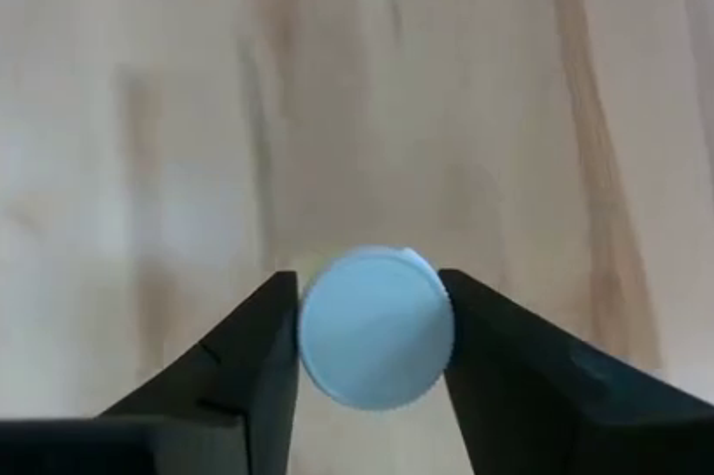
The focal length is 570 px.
[request] What does the white cap at (375, 333) measure across? In cm, please. Number only.
[reply] 2.5
